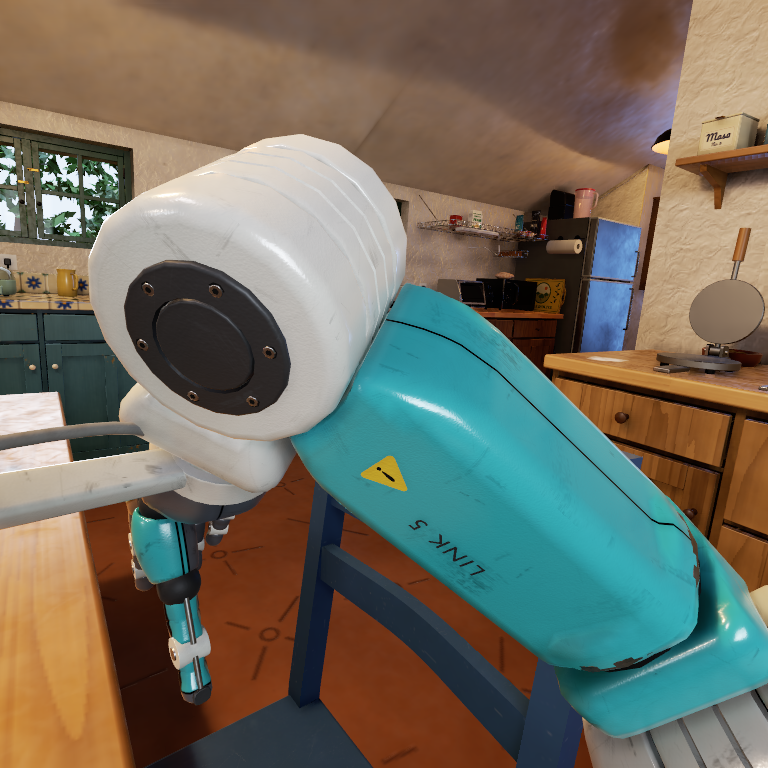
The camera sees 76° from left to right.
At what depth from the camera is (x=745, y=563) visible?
1047mm

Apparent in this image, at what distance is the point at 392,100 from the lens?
2.98 metres

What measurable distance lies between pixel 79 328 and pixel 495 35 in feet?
8.74

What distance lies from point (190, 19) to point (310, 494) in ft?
7.57

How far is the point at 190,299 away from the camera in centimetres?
9.1

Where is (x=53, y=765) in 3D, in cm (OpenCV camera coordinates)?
(-20.7, 23.9, 30.5)

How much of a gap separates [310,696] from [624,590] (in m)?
0.75

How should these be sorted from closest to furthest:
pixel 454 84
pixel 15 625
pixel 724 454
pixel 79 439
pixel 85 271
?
pixel 15 625 → pixel 724 454 → pixel 79 439 → pixel 85 271 → pixel 454 84

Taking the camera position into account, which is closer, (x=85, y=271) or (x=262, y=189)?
(x=262, y=189)

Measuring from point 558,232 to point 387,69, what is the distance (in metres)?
2.22

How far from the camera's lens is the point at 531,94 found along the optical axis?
318.2cm

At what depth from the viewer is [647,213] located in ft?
14.72

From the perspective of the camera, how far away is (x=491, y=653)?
4.815 feet

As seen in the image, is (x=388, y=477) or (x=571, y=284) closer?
(x=388, y=477)

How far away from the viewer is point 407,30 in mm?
2531

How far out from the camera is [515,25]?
2.64 meters

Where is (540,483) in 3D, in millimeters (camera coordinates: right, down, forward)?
(35, 22, 108)

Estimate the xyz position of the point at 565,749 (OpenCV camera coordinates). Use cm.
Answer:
(15.0, 30.3, 40.3)

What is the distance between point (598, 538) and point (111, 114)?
10.893 ft

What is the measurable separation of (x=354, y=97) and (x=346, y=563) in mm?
2972

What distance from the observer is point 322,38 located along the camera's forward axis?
8.113ft

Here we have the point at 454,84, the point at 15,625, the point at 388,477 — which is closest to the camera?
the point at 388,477

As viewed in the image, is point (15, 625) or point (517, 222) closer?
point (15, 625)
